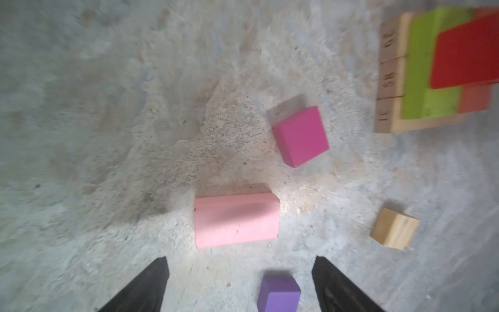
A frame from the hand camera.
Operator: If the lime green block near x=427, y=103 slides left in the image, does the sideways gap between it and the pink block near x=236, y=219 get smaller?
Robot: Yes.
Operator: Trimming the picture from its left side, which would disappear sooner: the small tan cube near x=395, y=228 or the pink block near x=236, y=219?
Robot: The pink block.
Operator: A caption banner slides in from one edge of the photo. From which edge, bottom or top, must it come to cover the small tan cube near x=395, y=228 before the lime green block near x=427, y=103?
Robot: Bottom.
